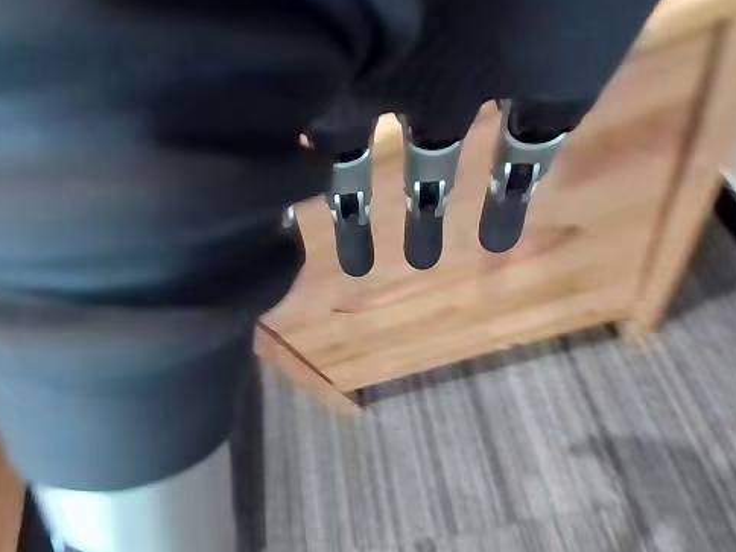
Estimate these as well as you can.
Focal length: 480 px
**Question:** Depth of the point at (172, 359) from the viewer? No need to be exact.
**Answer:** ~6 centimetres

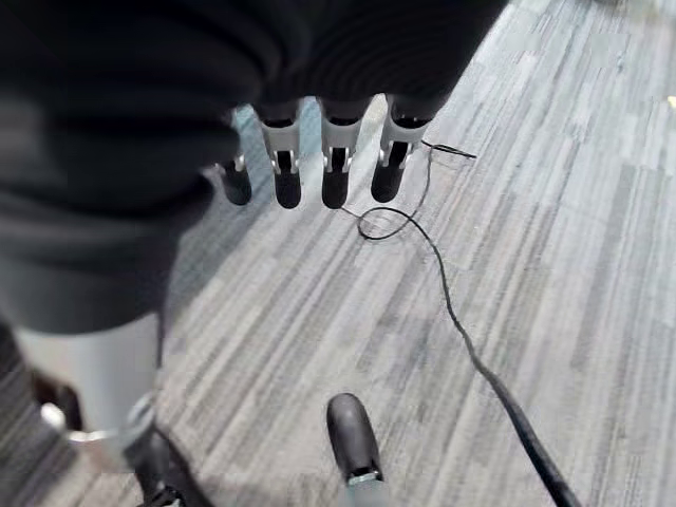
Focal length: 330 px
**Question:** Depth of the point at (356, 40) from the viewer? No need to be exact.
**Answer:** ~7 centimetres

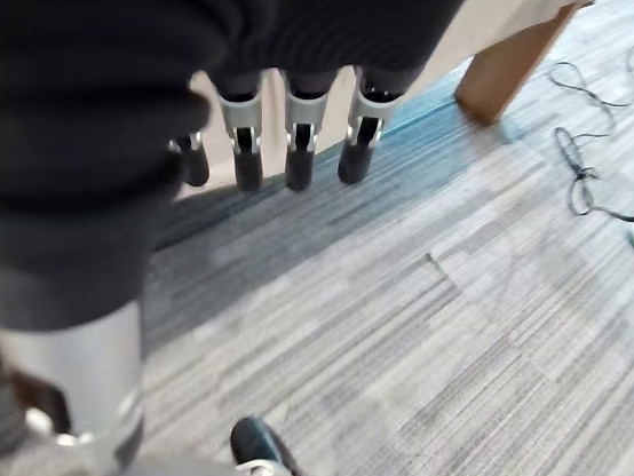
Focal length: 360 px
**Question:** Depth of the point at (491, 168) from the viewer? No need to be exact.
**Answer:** ~86 centimetres

